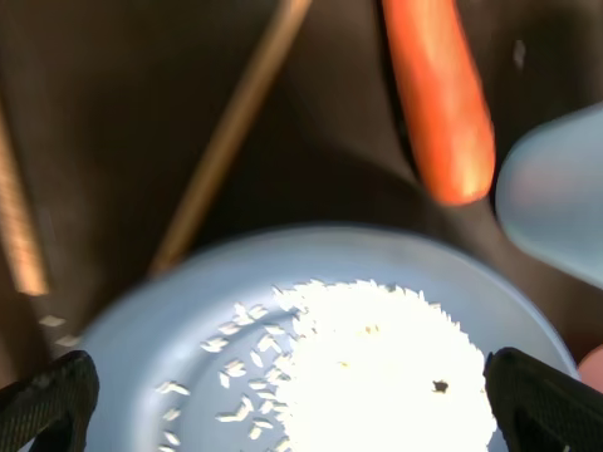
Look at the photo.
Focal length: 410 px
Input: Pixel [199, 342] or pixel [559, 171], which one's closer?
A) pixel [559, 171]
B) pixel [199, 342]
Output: A
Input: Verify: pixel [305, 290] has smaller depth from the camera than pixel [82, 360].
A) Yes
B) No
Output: B
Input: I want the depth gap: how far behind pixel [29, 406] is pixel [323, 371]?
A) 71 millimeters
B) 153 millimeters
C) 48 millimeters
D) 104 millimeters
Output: D
